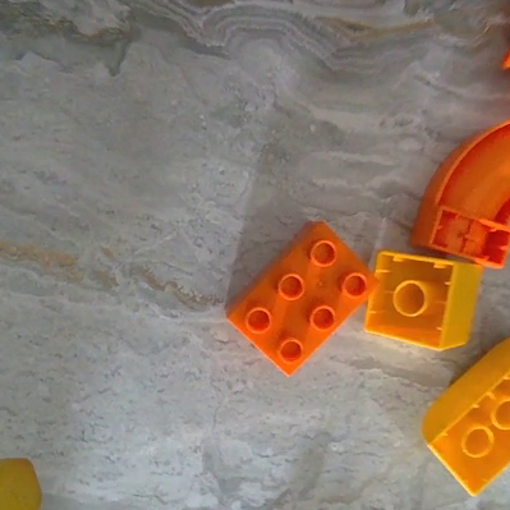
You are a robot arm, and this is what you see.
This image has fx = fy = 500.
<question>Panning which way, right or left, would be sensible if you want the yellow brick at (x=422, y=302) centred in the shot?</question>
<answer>Right.</answer>
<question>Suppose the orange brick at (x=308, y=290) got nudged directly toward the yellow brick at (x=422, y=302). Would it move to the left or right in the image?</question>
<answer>Right.</answer>
